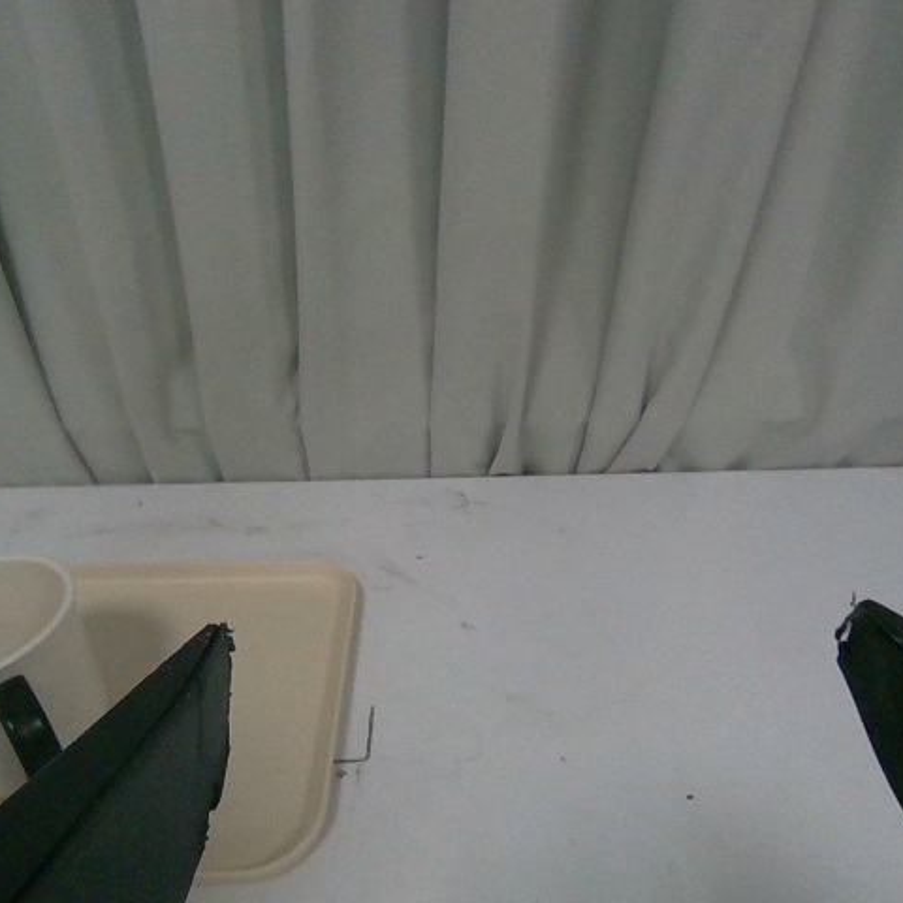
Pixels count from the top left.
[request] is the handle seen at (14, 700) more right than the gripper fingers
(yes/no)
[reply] no
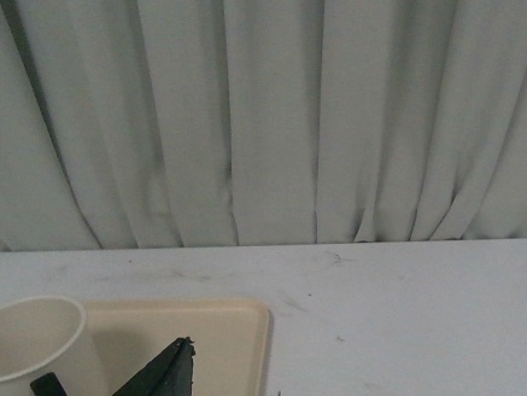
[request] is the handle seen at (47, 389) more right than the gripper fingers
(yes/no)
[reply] no
